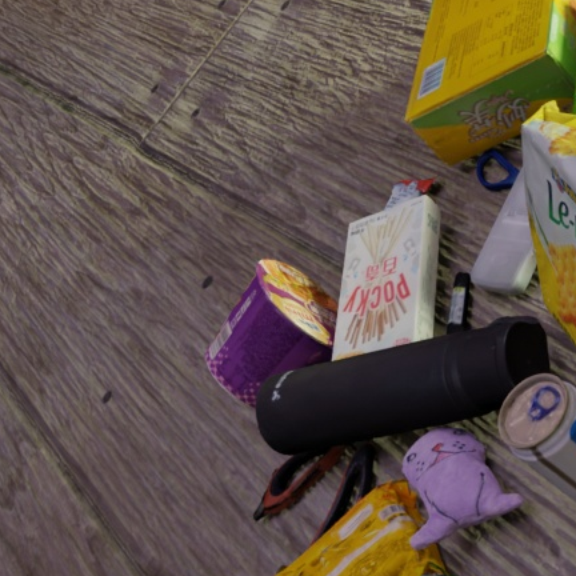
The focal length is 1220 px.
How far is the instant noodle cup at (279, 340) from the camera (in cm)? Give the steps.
Edge pixels: (308, 276), (237, 399)
Physical size across the line of sight ≈ 12.5 cm
Apparent size = √((308 − 237)² + (399 − 276)²) = 142 px
Distance = focal length × physical size ÷ apparent size = 1220 × 12.5 ÷ 142 = 107.4 cm
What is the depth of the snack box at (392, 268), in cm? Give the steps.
Edge pixels: (430, 197), (334, 360)
Physical size across the line of sight ≈ 16.1 cm
Apparent size = √((430 − 334)² + (360 − 197)²) = 189 px
Distance = focal length × physical size ÷ apparent size = 1220 × 16.1 ÷ 189 = 103.9 cm
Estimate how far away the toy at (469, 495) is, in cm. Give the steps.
Edge pixels: (409, 543), (521, 496)
Physical size across the line of sight ≈ 8.7 cm
Apparent size = √((521 − 409)² + (543 − 496)²) = 121 px
Distance = focal length × physical size ÷ apparent size = 1220 × 8.7 ÷ 121 = 87.7 cm
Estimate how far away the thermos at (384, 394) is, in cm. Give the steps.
Edge pixels: (258, 426), (548, 353)
Physical size across the line of sight ≈ 23.1 cm
Apparent size = √((548 − 258)² + (426 − 353)²) = 299 px
Distance = focal length × physical size ÷ apparent size = 1220 × 23.1 ÷ 299 = 94.3 cm
